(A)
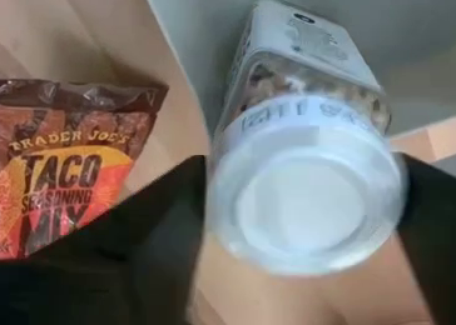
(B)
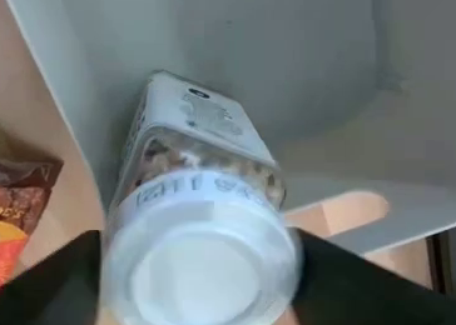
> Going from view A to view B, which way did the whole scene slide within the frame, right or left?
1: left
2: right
1: left
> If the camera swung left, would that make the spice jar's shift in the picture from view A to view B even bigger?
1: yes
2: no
2: no
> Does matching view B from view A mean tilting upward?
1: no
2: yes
2: yes
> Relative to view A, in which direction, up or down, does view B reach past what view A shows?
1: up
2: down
1: up
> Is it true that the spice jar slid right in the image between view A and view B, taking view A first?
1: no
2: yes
1: no
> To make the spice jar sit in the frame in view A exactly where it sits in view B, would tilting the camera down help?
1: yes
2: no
2: no
